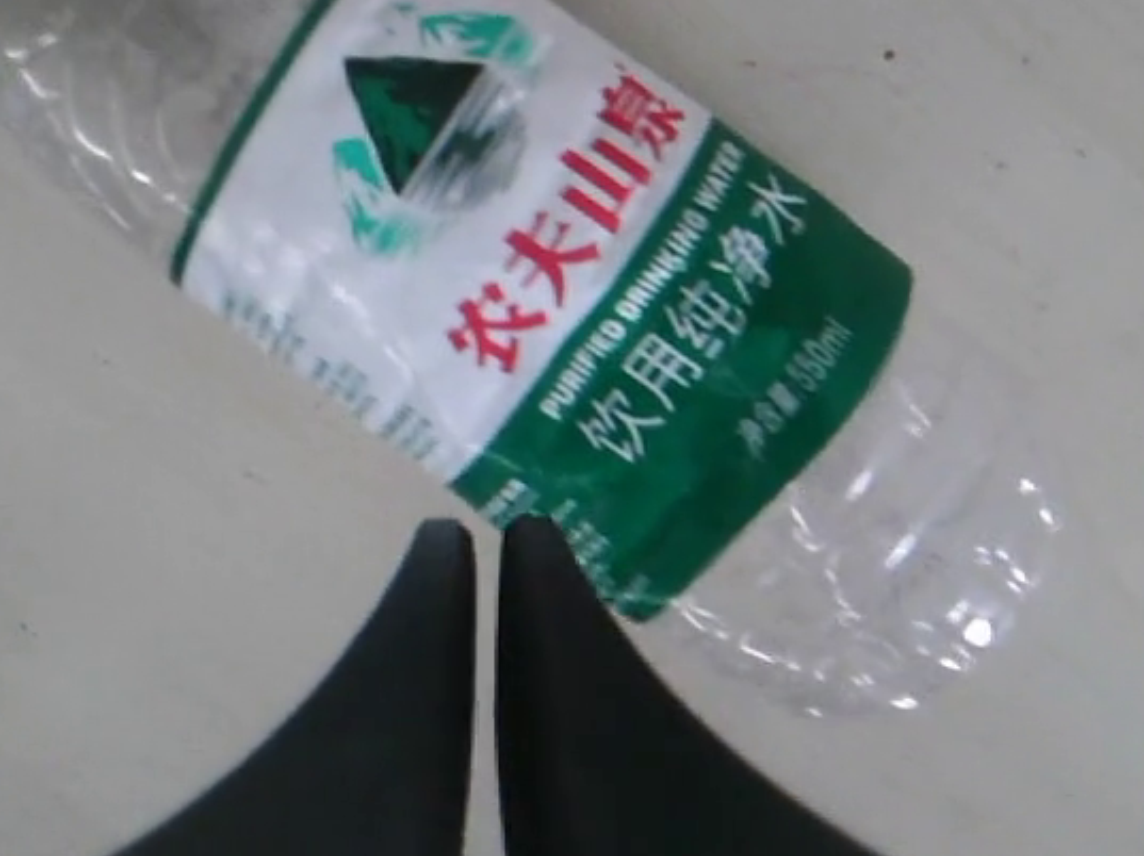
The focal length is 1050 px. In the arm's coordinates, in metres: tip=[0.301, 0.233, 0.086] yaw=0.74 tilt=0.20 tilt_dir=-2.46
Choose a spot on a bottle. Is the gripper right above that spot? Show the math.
Bottle: pixel (561, 273)
Spot straight below the gripper: (539, 437)
Offset right in the image ≈ 0.002 m
Offset up in the image ≈ 0.026 m
Image right, in the arm's axes = (cos(yaw), sin(yaw)) = (cos(0.74), sin(0.74)) = (0.738, 0.674)
Image up, in the arm's axes = (-sin(yaw), cos(yaw)) = (-0.674, 0.738)
Move = offset right * image right + offset up * image up = 0.002 * (0.738, 0.674) + 0.026 * (-0.674, 0.738) = (-0.016, 0.021) m
New position = tip + move = (0.301, 0.233) + (-0.016, 0.021) = (0.285, 0.254) m
Length of the move = sqrt((-0.016)^2 + 0.021^2) = 0.026 m
Lined up (within 0.02 m)? 0.026 >= 0.02, so no
